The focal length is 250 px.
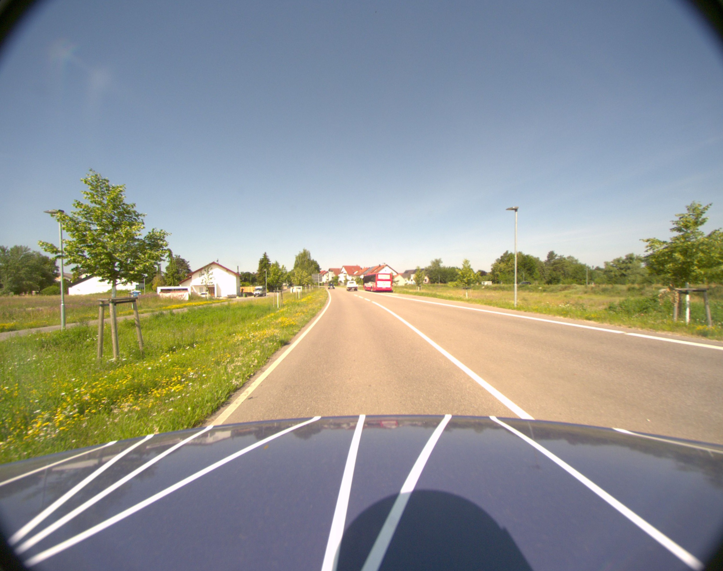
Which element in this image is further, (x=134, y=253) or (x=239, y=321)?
(x=239, y=321)

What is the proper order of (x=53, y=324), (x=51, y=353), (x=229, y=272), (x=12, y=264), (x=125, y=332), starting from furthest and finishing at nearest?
(x=12, y=264) > (x=229, y=272) > (x=53, y=324) > (x=125, y=332) > (x=51, y=353)

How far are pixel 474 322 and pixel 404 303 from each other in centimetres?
939

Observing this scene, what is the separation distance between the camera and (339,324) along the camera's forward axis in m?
10.6

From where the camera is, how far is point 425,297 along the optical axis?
25.5 meters

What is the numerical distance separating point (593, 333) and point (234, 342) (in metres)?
10.8

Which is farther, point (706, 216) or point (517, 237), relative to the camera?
point (517, 237)

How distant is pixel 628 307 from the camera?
16806mm

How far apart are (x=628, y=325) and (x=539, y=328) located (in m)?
2.89

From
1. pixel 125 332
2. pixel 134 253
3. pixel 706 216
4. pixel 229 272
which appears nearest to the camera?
pixel 134 253

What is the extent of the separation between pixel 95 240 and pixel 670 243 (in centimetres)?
1580

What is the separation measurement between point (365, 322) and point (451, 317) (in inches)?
151

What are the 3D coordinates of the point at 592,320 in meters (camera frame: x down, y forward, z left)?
(1.10, 8.75, -7.92)

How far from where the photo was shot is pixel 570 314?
974cm

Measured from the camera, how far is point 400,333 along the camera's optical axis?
838 centimetres

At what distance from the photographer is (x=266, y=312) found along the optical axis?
730 inches

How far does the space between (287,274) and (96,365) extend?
50.5 ft

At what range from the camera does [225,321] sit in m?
15.3

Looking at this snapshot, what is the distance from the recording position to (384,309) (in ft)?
51.8

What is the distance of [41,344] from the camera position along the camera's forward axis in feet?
28.2

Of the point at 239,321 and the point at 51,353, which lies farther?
the point at 239,321

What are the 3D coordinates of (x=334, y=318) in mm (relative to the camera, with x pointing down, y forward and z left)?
(1504, 12695, 1447)

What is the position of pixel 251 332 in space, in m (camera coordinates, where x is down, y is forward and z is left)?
(1.63, 9.43, 4.14)
